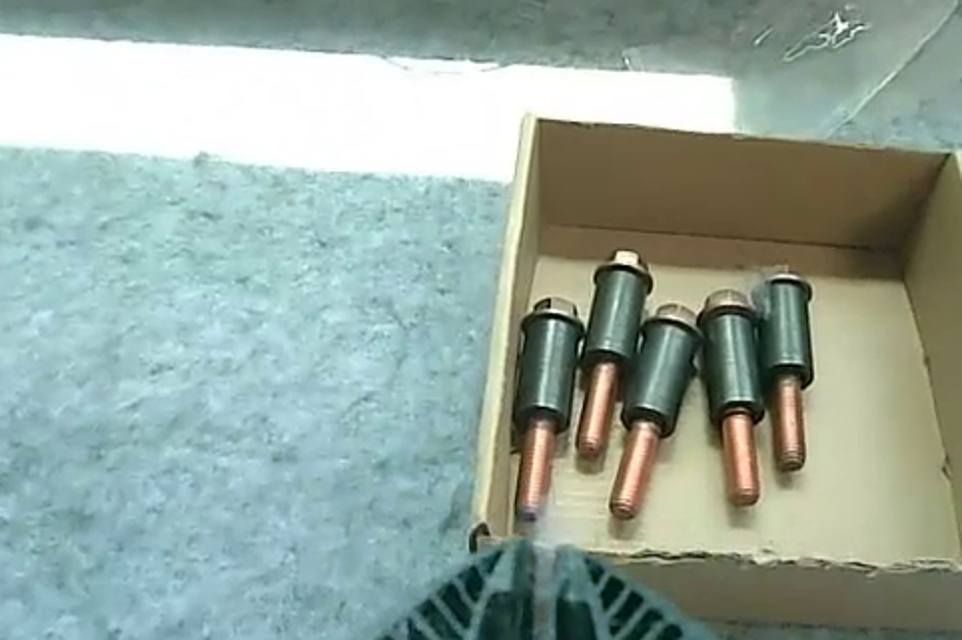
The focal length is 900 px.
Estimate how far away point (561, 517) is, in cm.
27.5
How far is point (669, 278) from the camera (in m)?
0.33
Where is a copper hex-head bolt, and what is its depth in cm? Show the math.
Position in the image: (623, 280)
Opposite edges: (584, 350), (633, 358)
Apparent size = sqrt((633 - 584)^2 + (358 - 350)^2) = 50 px
Actual size: about 1.6 cm
Depth = focal length * actual size / apparent size = 900 * 1.6 / 50 = 28.8 cm
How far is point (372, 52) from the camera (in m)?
0.39
